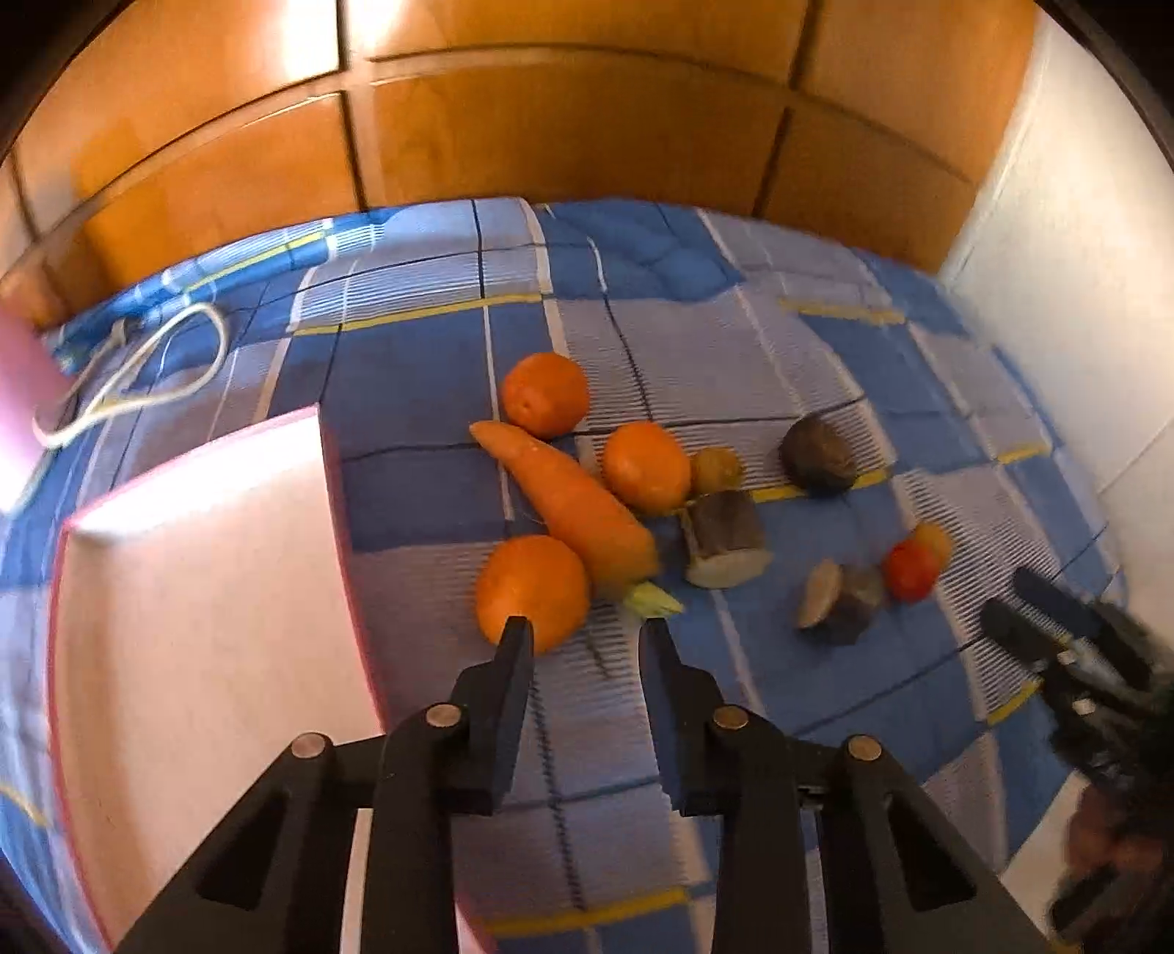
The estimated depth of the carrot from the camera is 16 cm.
